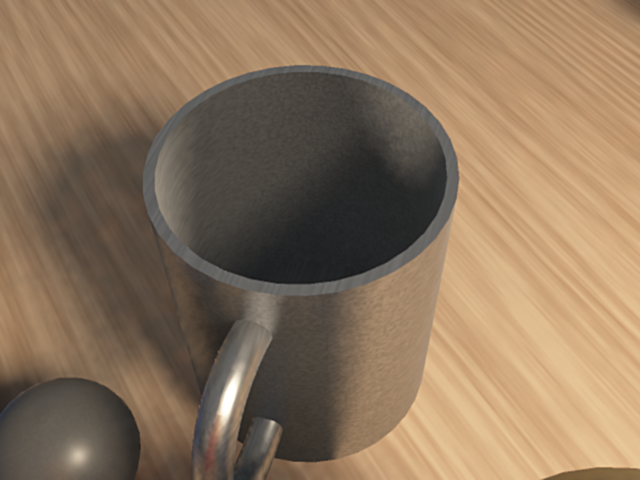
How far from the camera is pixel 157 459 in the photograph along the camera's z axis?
24.4cm

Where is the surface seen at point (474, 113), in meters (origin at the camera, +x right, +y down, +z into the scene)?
(0.069, -0.057, 0.342)

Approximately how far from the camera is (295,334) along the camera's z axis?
0.182 metres

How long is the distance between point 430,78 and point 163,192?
192 millimetres

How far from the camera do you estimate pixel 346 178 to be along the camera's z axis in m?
0.248

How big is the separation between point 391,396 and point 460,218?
4.00 inches

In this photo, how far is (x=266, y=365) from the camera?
0.642 ft

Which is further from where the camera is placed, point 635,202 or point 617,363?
point 635,202

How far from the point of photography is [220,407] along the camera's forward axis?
0.168m

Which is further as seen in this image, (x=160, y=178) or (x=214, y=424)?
(x=160, y=178)

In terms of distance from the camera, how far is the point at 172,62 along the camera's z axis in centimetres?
36.7

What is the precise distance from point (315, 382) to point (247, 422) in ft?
0.128

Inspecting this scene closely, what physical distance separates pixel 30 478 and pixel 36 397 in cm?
2.2

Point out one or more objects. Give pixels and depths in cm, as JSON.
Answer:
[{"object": "mug", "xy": [301, 218], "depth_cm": 26.7}]

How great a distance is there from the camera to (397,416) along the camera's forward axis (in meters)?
0.244

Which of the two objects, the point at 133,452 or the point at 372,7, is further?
the point at 372,7

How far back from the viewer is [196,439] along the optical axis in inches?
6.70

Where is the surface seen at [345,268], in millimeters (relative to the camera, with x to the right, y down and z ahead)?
(10, 11, 285)
